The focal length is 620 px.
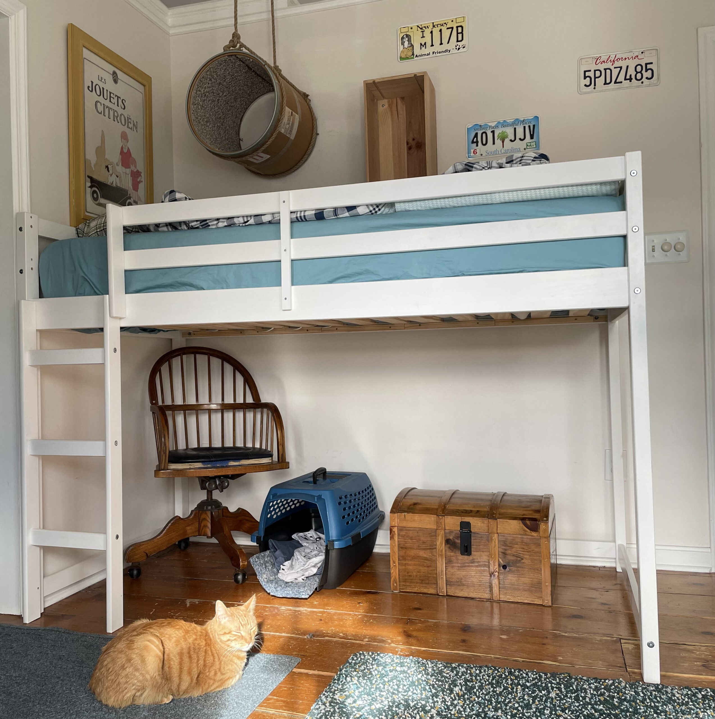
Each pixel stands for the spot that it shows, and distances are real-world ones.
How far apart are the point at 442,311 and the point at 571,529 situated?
4.30 feet

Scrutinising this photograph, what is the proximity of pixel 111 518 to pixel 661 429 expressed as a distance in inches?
80.4

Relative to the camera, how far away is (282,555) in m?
2.42

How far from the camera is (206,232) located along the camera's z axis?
1.98 metres

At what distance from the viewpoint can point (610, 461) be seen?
2.50 metres

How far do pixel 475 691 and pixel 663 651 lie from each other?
619mm

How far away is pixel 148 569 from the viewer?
2.54 meters

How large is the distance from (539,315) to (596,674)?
118 centimetres

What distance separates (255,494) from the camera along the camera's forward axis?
9.55 feet

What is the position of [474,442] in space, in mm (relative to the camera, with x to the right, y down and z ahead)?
(498, 354, 2641)

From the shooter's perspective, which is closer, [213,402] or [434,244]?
[434,244]

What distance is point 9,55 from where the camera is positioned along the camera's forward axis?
82.0 inches

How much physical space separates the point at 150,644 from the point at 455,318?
4.99ft

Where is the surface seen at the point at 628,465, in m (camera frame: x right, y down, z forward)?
(1.08, 0.42, 2.48)

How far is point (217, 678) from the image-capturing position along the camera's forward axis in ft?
5.19

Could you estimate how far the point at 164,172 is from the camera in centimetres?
300

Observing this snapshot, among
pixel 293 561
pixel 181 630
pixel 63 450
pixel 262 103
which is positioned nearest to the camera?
pixel 181 630

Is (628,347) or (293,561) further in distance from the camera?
(293,561)

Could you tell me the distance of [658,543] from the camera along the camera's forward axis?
2461mm

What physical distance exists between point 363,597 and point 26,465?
1.23 m

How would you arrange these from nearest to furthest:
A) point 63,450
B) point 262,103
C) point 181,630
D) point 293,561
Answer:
point 181,630, point 63,450, point 293,561, point 262,103

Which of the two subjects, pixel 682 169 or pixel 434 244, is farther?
pixel 682 169

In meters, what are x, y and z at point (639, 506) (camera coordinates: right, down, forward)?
(0.73, 0.38, 1.61)
